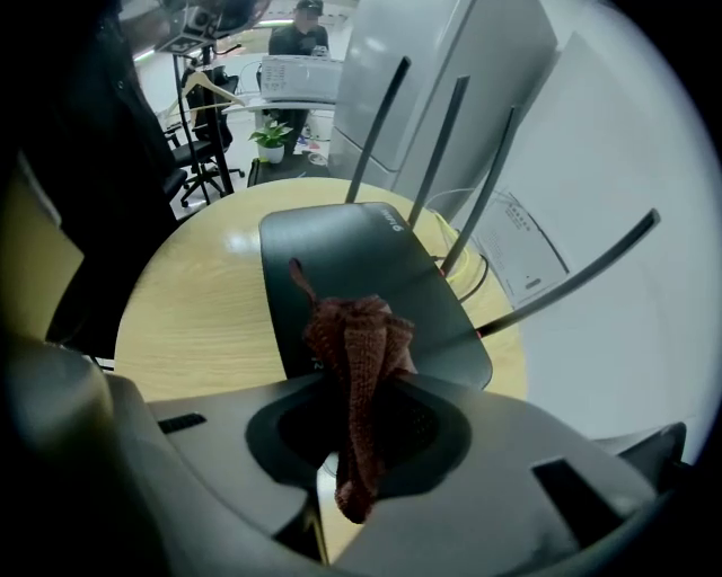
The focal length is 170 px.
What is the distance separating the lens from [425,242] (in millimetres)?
272

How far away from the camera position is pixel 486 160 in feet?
1.877

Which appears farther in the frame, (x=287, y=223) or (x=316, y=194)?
(x=316, y=194)

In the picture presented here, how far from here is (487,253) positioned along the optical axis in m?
0.492

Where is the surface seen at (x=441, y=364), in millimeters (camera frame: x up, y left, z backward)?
(-68, -67, -129)

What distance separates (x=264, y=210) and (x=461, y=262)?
1.098 ft

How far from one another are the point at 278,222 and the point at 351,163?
60.6cm

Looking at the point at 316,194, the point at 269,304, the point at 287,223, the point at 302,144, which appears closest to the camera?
the point at 269,304

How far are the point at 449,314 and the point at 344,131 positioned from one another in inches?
31.58

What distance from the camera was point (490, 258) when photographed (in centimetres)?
48.5

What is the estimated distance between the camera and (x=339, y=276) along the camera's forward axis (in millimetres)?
148

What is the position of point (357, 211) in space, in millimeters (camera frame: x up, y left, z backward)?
(90, 6, -198)

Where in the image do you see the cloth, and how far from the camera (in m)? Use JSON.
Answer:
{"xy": [360, 339], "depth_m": 0.087}

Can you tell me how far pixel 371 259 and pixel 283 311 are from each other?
9.3cm

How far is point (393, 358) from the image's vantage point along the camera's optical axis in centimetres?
9.0

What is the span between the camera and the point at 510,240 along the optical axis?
1.330 ft

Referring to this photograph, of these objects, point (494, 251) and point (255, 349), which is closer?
point (255, 349)

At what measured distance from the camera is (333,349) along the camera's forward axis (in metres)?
0.093
